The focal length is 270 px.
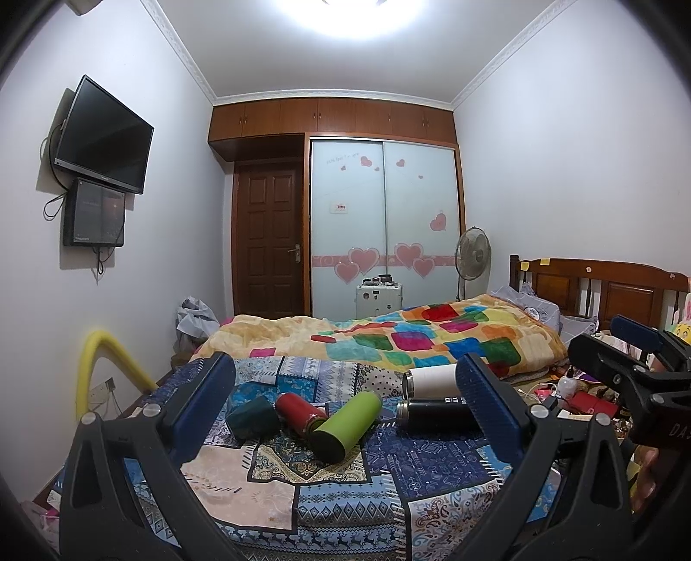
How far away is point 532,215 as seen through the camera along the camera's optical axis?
147.0 cm

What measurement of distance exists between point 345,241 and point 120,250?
184.3 centimetres

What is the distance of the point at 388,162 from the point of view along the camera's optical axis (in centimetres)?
237.3

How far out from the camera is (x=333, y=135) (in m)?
2.277

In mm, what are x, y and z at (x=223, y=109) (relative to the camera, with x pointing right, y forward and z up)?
(-1279, 2149, 1759)

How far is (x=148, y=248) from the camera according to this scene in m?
1.376

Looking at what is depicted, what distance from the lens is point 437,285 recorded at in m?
2.486

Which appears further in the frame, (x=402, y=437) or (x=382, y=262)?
(x=382, y=262)

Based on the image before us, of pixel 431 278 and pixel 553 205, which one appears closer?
pixel 553 205

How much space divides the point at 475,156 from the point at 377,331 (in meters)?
2.034

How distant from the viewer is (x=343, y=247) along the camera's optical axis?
242.0 cm

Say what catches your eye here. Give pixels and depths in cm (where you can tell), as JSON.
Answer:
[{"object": "fan", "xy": [473, 255], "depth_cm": 194.6}, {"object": "patchwork cloth", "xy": [302, 496], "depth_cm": 26.3}, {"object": "colourful blanket", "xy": [410, 340], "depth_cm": 102.7}, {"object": "yellow padded rail", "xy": [84, 367]}]

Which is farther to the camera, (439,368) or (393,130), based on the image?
(393,130)

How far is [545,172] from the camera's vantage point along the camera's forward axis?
125.7 cm

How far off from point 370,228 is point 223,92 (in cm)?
209.9

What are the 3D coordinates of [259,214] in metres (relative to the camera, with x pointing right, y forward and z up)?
(-1.001, 2.918, 0.737)

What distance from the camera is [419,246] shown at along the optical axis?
2.456m

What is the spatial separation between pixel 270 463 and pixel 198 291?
2.244 m
